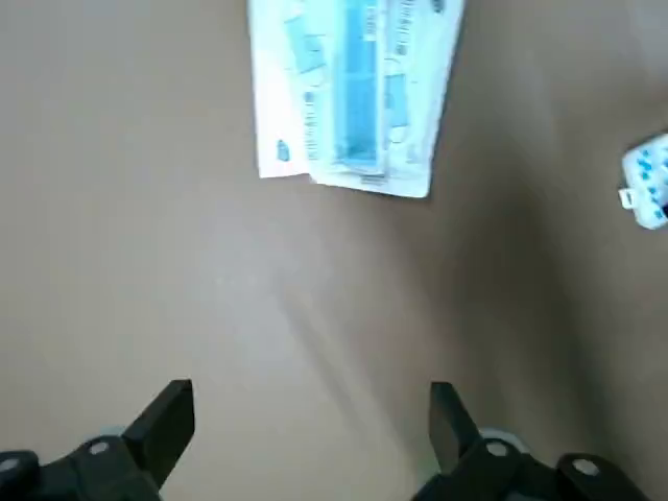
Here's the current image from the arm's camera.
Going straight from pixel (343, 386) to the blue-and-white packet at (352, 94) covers 39.3 centimetres.
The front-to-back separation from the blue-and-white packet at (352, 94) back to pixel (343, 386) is 12.9 centimetres.
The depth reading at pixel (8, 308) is 51.1 centimetres.
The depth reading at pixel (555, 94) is 49.3 centimetres.
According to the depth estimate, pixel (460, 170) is 51.0 centimetres from the camera.
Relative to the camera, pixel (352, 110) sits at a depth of 46.0 centimetres.
